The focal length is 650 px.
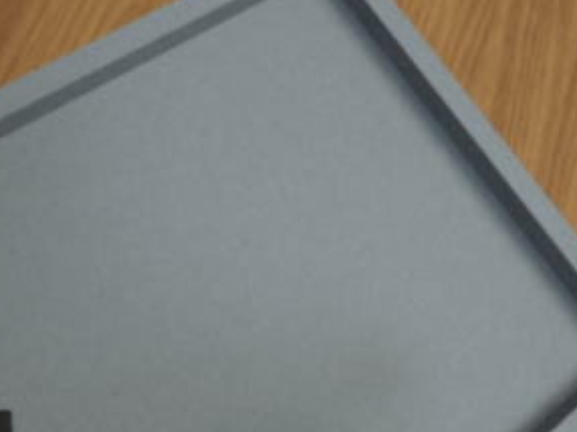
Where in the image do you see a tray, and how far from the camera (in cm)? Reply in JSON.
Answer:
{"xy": [212, 311], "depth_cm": 17.0}

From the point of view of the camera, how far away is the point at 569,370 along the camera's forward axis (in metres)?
0.183

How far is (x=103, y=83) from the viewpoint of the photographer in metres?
0.183

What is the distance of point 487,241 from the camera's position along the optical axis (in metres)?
0.191

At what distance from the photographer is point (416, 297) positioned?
18.2 cm

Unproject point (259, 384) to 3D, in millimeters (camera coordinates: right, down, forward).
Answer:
(-7, 43, 167)

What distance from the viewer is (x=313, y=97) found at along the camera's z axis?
19.4 cm

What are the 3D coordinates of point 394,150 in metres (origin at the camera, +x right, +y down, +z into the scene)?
(0.032, -0.020, 0.194)

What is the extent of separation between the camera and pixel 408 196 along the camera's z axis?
0.625ft

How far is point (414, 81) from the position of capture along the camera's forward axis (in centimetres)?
19.8

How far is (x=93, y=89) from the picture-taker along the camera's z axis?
0.599ft
